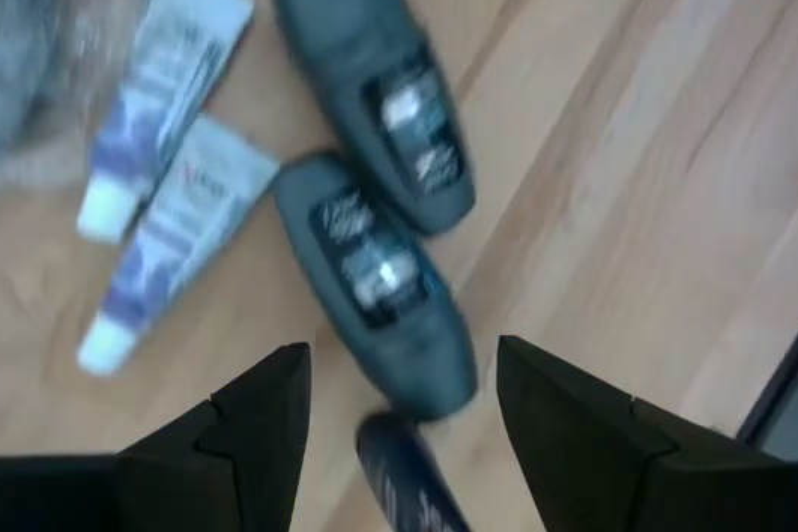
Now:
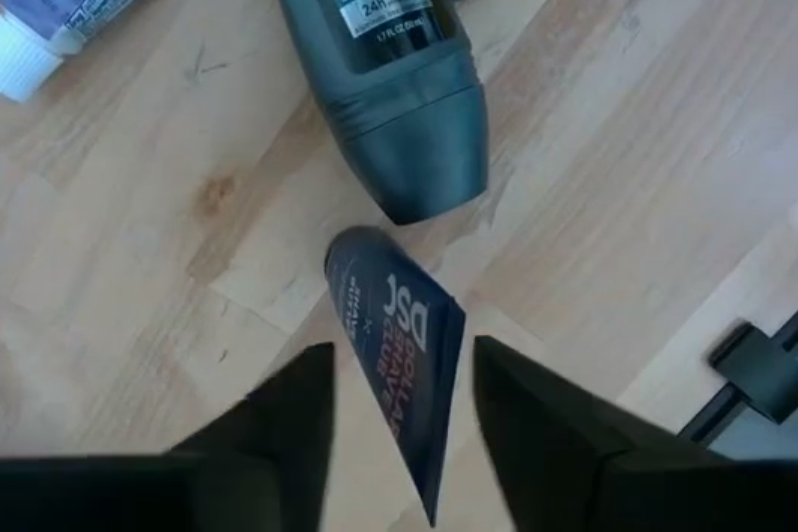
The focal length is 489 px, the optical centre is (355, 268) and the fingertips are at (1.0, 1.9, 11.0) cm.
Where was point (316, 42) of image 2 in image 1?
[339, 310]
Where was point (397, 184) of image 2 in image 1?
[410, 398]
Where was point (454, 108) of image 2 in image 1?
[445, 345]
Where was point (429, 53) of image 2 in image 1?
[420, 310]
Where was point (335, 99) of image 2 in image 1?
[359, 349]
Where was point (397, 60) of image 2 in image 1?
[399, 319]
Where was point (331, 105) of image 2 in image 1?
[356, 352]
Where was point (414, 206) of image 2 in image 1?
[427, 411]
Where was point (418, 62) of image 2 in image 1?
[413, 319]
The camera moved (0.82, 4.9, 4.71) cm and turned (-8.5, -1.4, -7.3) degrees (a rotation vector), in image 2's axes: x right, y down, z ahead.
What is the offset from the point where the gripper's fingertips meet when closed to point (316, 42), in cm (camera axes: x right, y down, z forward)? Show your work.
Match in image 1: (339, 310)
Lens distortion: small
With the camera's turn undone = (339, 310) rotated by (8.5, 1.4, 7.3) degrees = (350, 236)
Parallax in y = 236 - 42 = 194 px
Pixels from centre = 236 - 268 = -32 px
Depth = (focal length × move down - pixels from centre × move ahead) / parallax = (489 × 4.9 - (-32) × 4.71) / 194 = (2396.1 - (-150.72)) / 194 = 2546.82 / 194 = 13.1 cm
Right of the camera = (x - centre x) × depth / focal length = (316 - 355) × 13.1 / 489 = -1.0 cm
Down from the camera = (y - centre y) × depth / focal length = (42 - 268) × 13.1 / 489 = -6.1 cm
From the fingertips = (right, down, depth) - fingertips = (-1.0, -6.1, 13.1) - (1.0, 1.9, 11.0) = (-2.0, -8.0, 2.1) cm
Between the fingers? no
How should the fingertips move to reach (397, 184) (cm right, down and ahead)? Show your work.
Match in image 1: (410, 398)
Lens distortion: small
With the camera's turn undone = (410, 398) rotated by (8.5, 1.4, 7.3) degrees = (408, 330)
Parallax in y = 330 - 184 = 146 px
Pixels from centre = 330 - 268 = 62 px
Depth = (focal length × move down - pixels from centre × move ahead) / parallax = (489 × 4.9 - 62 × 4.71) / 146 = (2396.1 - 292.02) / 146 = 2104.08 / 146 = 14.4 cm
Right of the camera = (x - centre x) × depth / focal length = (397 - 355) × 14.4 / 489 = 1.2 cm
Down from the camera = (y - centre y) × depth / focal length = (184 - 268) × 14.4 / 489 = -2.5 cm
From the fingertips = (right, down, depth) - fingertips = (1.2, -2.5, 14.4) - (1.0, 1.9, 11.0) = (0.2, -4.4, 3.4) cm
Between the fingers? no
